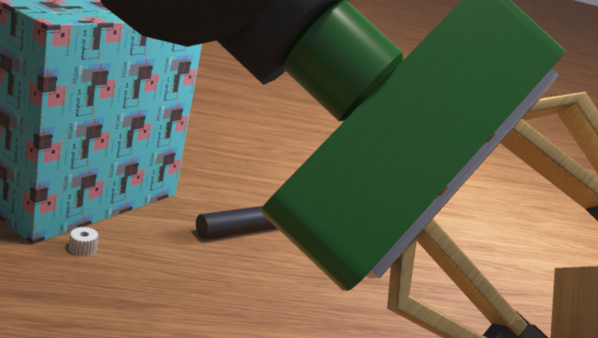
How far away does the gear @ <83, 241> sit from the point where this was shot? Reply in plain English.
Maybe 55.5cm.
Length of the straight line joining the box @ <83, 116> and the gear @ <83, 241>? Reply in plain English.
11.1cm or so.
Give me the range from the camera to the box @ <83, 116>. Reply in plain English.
It's about 54.2cm away.
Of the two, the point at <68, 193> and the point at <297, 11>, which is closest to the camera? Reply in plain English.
The point at <297, 11> is in front.
